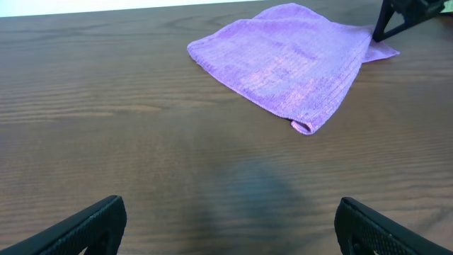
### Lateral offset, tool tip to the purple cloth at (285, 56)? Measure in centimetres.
Looks like 9.7 centimeters right.

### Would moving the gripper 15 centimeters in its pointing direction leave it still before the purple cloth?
Yes

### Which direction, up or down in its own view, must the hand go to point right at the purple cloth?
Go up to aim at the purple cloth.

